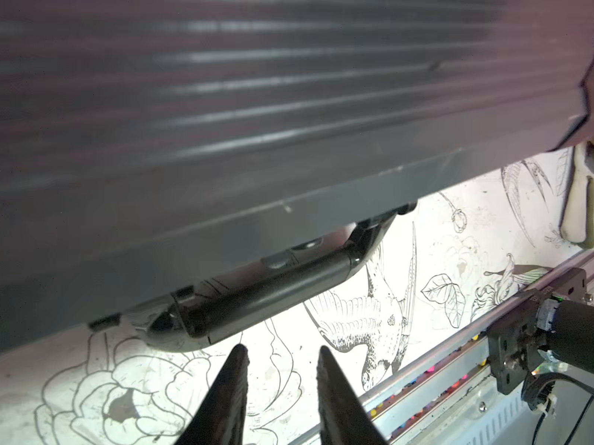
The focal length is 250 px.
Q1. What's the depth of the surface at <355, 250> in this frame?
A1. 15.7 cm

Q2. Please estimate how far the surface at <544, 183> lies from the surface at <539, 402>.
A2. 24.0 cm

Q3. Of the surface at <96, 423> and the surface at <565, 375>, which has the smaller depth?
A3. The surface at <96, 423>

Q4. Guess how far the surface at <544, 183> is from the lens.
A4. 30.6 cm

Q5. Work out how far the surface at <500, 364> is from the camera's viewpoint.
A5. 26.4 cm

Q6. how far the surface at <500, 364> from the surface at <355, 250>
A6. 22.9 cm

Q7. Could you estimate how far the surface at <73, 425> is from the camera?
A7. 11.6 cm

